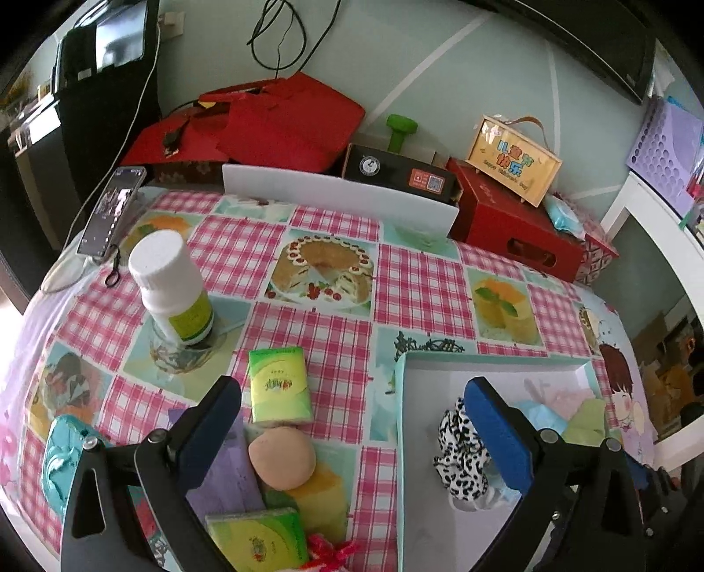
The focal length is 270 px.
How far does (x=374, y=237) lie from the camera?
0.356 meters

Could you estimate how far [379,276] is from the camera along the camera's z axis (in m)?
0.320

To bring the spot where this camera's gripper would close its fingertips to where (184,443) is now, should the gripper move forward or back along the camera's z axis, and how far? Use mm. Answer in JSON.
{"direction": "back", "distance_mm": 69}

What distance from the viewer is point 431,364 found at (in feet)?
0.796

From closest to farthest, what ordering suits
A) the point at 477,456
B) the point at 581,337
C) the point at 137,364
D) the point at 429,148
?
the point at 477,456
the point at 137,364
the point at 581,337
the point at 429,148

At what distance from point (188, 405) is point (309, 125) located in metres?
0.424

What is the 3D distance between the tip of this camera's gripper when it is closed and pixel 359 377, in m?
0.113

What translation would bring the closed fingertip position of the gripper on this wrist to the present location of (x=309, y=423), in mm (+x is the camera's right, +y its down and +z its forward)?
(-34, 64, 74)

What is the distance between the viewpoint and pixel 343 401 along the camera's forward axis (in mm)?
222

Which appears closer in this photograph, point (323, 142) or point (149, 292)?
point (149, 292)

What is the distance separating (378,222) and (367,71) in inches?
17.01

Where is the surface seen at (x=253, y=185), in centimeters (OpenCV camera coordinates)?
(-16.5, -19.8, 40.6)

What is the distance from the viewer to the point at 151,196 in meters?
0.346

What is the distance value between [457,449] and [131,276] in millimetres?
389

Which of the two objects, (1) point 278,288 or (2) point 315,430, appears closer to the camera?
(2) point 315,430

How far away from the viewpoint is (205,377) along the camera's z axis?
8.33 inches

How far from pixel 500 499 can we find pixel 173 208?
1.810 ft

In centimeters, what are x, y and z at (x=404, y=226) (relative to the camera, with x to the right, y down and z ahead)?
(8.8, -12.6, 42.7)

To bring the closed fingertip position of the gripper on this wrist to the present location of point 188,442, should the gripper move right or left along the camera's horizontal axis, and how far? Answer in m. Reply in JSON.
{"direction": "left", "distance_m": 0.048}

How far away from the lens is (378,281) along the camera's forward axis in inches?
12.38

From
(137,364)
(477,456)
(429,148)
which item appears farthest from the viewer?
(429,148)

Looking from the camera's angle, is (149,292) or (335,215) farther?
(335,215)

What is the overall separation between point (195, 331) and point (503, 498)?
0.323 m

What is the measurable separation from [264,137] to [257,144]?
0.017 metres

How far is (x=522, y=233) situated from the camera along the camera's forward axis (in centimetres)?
44.6

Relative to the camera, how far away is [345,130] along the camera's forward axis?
0.411 meters

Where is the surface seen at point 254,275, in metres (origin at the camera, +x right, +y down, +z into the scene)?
(-0.108, -0.030, 0.289)
